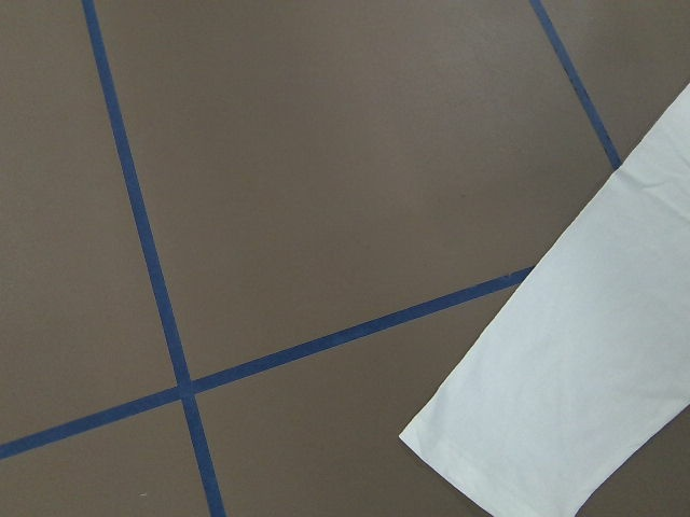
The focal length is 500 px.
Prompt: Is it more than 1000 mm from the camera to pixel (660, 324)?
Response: No

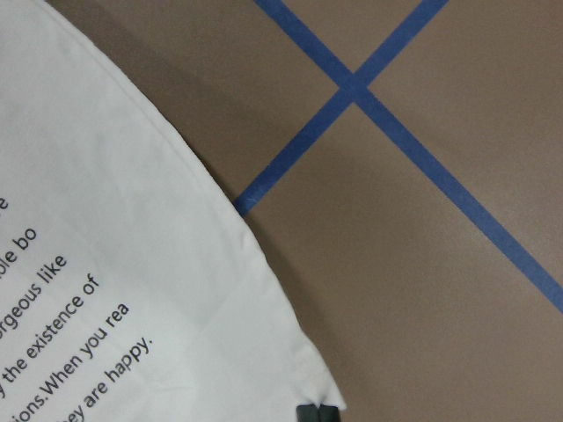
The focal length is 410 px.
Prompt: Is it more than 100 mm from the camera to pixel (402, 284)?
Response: Yes

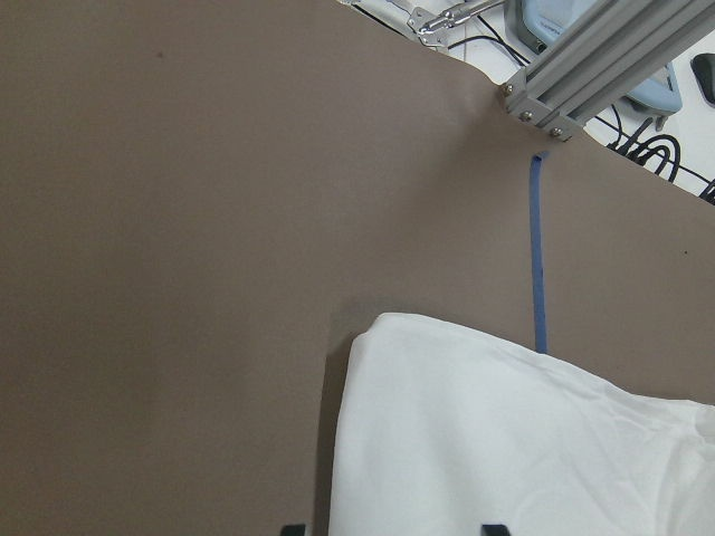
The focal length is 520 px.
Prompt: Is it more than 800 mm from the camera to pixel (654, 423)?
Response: No

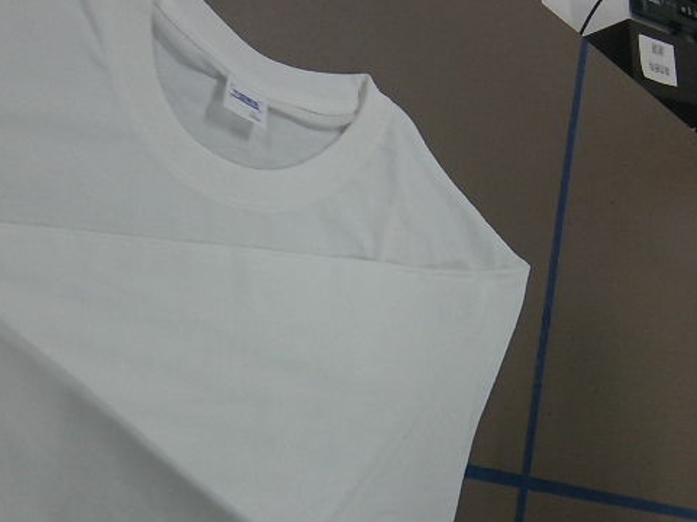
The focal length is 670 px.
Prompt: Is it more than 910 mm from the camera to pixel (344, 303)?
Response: No

